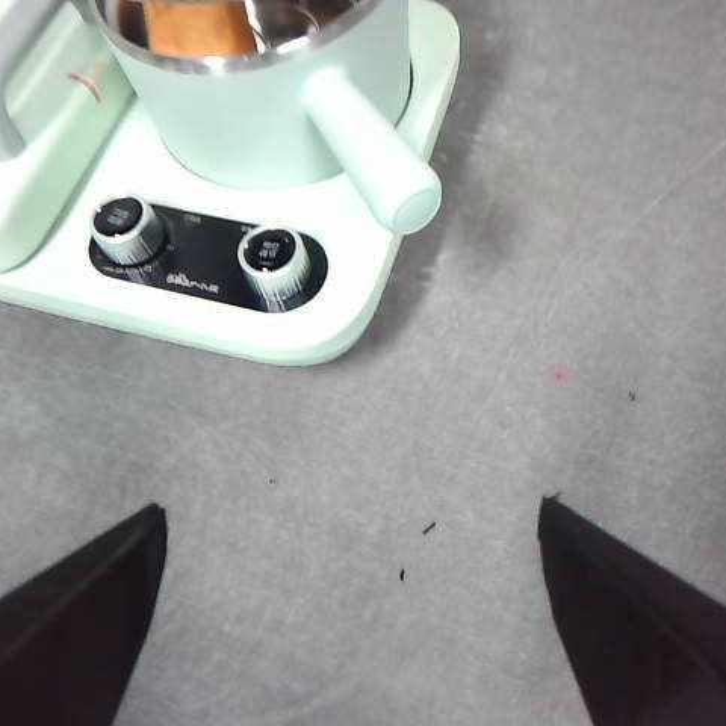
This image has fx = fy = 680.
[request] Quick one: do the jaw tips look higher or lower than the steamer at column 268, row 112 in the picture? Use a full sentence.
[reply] In the picture, the jaw tips appear lower than the steamer at column 268, row 112.
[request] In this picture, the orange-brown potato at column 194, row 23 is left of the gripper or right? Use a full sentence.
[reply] Horizontally, the orange-brown potato at column 194, row 23 is offset from the gripper to the left.
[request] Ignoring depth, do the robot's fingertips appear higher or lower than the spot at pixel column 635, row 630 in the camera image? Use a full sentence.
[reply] In the camera image, the robot's fingertips appear higher than the spot at pixel column 635, row 630.
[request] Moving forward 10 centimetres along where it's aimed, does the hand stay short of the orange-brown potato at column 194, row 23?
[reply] Yep
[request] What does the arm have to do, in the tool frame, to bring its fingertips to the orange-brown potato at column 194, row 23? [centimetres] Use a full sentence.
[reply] In the end effector's frame, the offset from the fingertips to the orange-brown potato at column 194, row 23 is 7.4 centimetres to the left, 10.4 centimetres up and 25.9 centimetres forward.
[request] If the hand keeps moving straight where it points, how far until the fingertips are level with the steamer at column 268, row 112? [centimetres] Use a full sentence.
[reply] Looking down the gripper's axis, the fingertips are behind the steamer at column 268, row 112 by 23.8 centimetres.
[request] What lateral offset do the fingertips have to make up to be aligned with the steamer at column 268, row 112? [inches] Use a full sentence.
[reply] Lining my fingers up with the steamer at column 268, row 112 takes a sideways move of 1.5 inches to the left.
